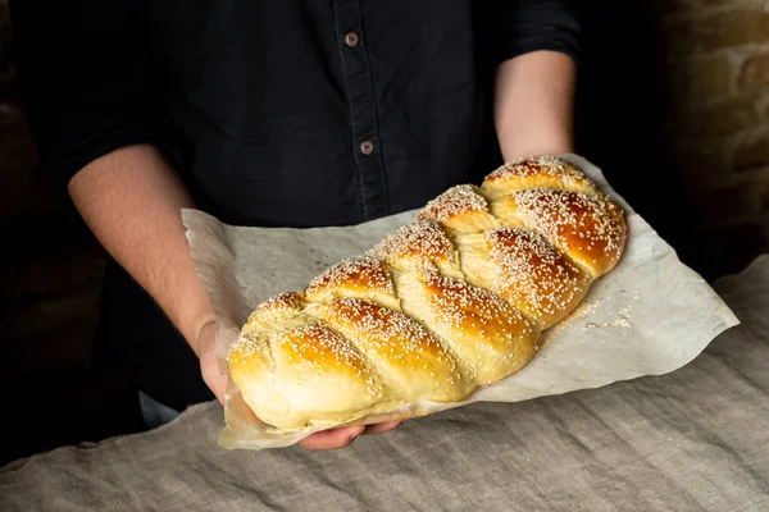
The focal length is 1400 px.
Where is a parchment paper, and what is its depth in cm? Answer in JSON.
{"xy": [570, 355], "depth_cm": 110.7}
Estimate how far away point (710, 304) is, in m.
1.120
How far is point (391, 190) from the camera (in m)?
1.276
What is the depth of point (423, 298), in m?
1.081
